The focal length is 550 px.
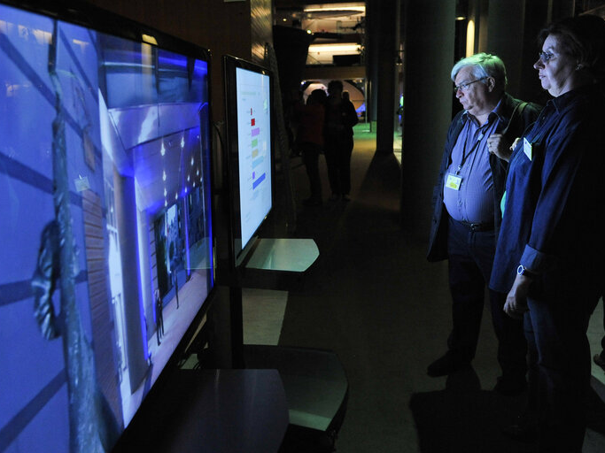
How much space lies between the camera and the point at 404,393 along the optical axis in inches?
108

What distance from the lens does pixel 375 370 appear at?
9.81ft

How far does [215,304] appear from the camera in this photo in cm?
214

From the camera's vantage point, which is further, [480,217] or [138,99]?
[480,217]

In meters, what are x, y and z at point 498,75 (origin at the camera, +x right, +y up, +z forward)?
(0.89, 0.69, 2.50)

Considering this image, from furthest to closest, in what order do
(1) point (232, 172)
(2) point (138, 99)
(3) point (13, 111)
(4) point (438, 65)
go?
1. (4) point (438, 65)
2. (1) point (232, 172)
3. (2) point (138, 99)
4. (3) point (13, 111)

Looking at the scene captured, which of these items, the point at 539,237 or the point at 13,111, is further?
the point at 539,237

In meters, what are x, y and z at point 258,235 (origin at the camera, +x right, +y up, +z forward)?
(-0.18, -0.04, 2.27)

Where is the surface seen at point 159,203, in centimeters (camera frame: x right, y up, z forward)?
(-28, 4, 107)

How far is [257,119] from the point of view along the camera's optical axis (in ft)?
6.92

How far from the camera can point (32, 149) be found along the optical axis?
0.61 m

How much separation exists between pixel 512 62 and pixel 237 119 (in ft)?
19.4

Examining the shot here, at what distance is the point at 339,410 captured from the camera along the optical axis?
6.66 feet

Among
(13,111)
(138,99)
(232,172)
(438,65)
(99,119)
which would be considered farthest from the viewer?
(438,65)

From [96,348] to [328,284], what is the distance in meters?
3.67

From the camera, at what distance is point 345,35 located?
127 feet

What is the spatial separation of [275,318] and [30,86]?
3.24m

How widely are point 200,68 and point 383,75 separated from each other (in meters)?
13.5

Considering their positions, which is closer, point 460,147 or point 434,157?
point 460,147

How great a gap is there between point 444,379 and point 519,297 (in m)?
1.12

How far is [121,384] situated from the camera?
0.90 metres

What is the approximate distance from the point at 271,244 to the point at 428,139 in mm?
3720

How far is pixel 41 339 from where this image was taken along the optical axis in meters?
0.63
